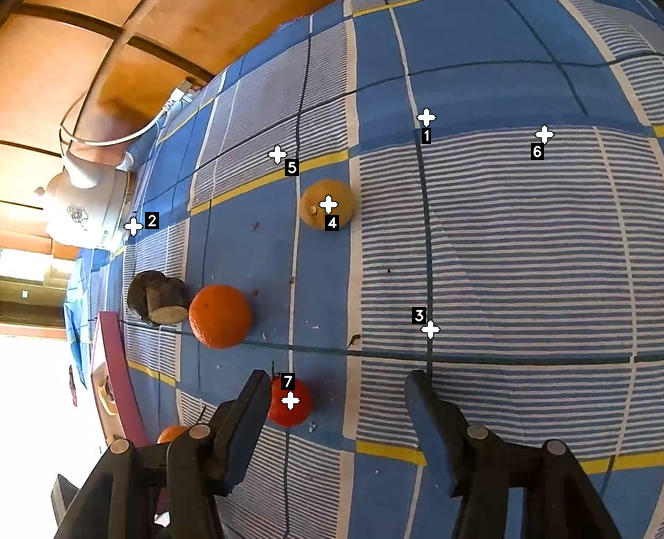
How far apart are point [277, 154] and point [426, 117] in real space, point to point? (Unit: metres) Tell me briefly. Just about 0.103 metres.
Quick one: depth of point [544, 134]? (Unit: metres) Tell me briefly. 0.096 metres or so.
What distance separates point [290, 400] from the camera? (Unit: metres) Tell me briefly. It's about 0.126 metres away.
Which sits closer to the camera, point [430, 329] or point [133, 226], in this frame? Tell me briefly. I'd say point [430, 329].
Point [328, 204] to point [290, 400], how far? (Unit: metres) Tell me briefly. The distance is about 0.095 metres.
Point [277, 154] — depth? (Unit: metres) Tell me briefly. The camera is 0.186 metres from point [277, 154].
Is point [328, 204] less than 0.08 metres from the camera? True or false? False
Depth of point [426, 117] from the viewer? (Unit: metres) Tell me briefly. The depth is 0.130 metres.
